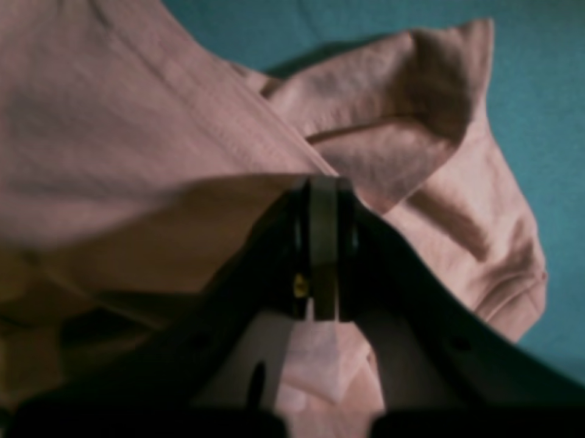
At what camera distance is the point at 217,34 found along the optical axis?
115mm

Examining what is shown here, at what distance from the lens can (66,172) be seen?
109 millimetres

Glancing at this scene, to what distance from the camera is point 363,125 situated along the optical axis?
0.368 ft

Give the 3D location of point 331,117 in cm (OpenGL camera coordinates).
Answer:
(1.4, 3.4, -11.1)

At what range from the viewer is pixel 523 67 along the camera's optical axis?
0.123 m

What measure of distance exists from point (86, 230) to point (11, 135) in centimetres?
3.4

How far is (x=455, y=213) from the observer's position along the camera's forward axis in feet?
0.425

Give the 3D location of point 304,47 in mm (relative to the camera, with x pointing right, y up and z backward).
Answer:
(5, 60, -117)

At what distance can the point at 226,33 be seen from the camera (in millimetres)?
115

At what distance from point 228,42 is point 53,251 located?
87 mm

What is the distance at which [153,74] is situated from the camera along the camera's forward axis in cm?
11.1

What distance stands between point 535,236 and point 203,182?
143mm

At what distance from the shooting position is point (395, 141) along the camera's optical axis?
0.355 feet

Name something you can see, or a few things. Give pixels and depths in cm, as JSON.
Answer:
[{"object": "T-shirt", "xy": [92, 109], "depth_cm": 10.8}]

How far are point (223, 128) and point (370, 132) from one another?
0.047 meters
